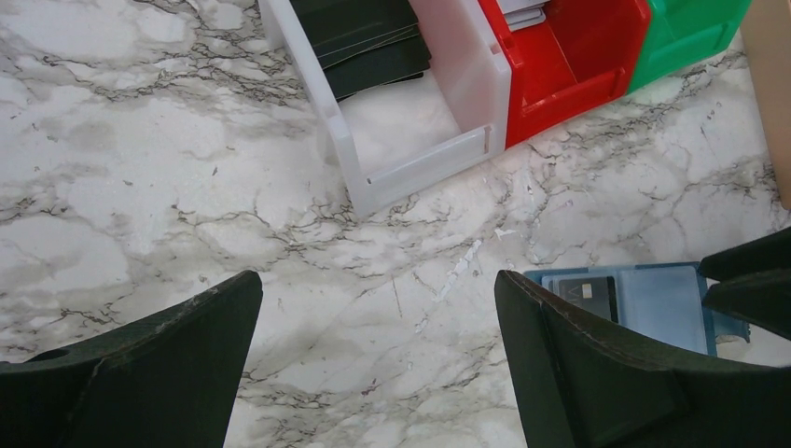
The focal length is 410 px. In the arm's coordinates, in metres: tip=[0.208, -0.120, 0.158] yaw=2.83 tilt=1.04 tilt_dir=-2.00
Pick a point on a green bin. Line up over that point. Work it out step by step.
Green bin: pixel (693, 27)
Spot straight below the gripper: (346, 285)
Error right in the picture ≈ 0.273 m
Error up in the picture ≈ 0.208 m
Picture right, in the arm's axes = (cos(yaw), sin(yaw)) = (cos(2.83), sin(2.83)) = (-0.952, 0.307)
Picture up, in the arm's axes = (-sin(yaw), cos(yaw)) = (-0.307, -0.952)
Move = error right × picture right + error up × picture up = 0.273 × (-0.952, 0.307) + 0.208 × (-0.307, -0.952) = (-0.324, -0.114) m
Target = tip + move = (0.208, -0.120) + (-0.324, -0.114) = (-0.116, -0.234) m
Length of the move = √((-0.324)² + (-0.114)²) = 0.343 m
Lined up before the move (within 0.02 m)? 0.343 ≥ 0.02, so no
